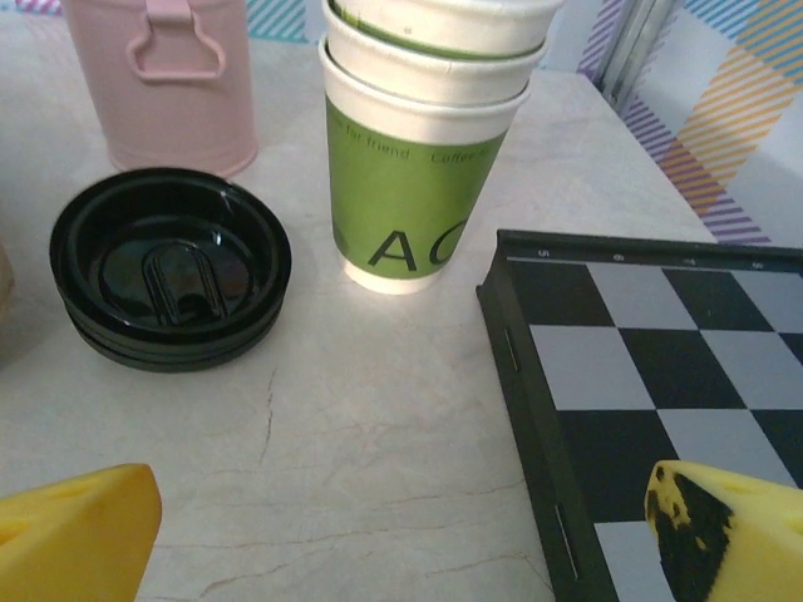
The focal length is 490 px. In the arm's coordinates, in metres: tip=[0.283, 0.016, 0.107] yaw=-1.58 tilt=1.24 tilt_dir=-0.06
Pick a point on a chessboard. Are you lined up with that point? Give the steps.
Chessboard: pixel (665, 376)
Going straight down, the gripper lands: below the image
Offset right in the image ≈ 0.115 m
Offset up in the image ≈ 0.076 m
Image right, in the arm's axes = (cos(yaw), sin(yaw)) = (cos(-1.58), sin(-1.58)) = (-0.009, -1.000)
Image up, in the arm's axes = (-sin(yaw), cos(yaw)) = (1.000, -0.009)
Move = offset right × image right + offset up × image up = 0.115 × (-0.009, -1.000) + 0.076 × (1.000, -0.009) = (0.075, -0.116) m
Target = tip + move = (0.283, 0.016) + (0.075, -0.116) = (0.358, -0.100) m
Distance to move = √(0.075² + (-0.116)²) = 0.138 m
Lined up (within 0.02 m)? 0.138 ≥ 0.02, so no
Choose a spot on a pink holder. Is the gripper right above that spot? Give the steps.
Pink holder: pixel (163, 82)
Going straight down, the gripper lands: below the image
Offset right in the image ≈ -0.118 m
Offset up in the image ≈ 0.217 m
Image right, in the arm's axes = (cos(yaw), sin(yaw)) = (cos(-1.58), sin(-1.58)) = (-0.009, -1.000)
Image up, in the arm's axes = (-sin(yaw), cos(yaw)) = (1.000, -0.009)
Move = offset right × image right + offset up × image up = -0.118 × (-0.009, -1.000) + 0.217 × (1.000, -0.009) = (0.218, 0.116) m
Target = tip + move = (0.283, 0.016) + (0.218, 0.116) = (0.501, 0.132) m
Distance to move = √(0.218² + 0.116²) = 0.247 m
Lined up (within 0.02 m)? 0.247 ≥ 0.02, so no
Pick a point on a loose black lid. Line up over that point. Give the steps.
Loose black lid: pixel (170, 270)
Going straight down, the gripper lands: below the image
Offset right in the image ≈ -0.091 m
Offset up in the image ≈ 0.118 m
Image right, in the arm's axes = (cos(yaw), sin(yaw)) = (cos(-1.58), sin(-1.58)) = (-0.009, -1.000)
Image up, in the arm's axes = (-sin(yaw), cos(yaw)) = (1.000, -0.009)
Move = offset right × image right + offset up × image up = -0.091 × (-0.009, -1.000) + 0.118 × (1.000, -0.009) = (0.119, 0.090) m
Target = tip + move = (0.283, 0.016) + (0.119, 0.090) = (0.402, 0.106) m
Distance to move = √(0.119² + 0.090²) = 0.149 m
Lined up before the move (within 0.02 m)? 0.149 ≥ 0.02, so no
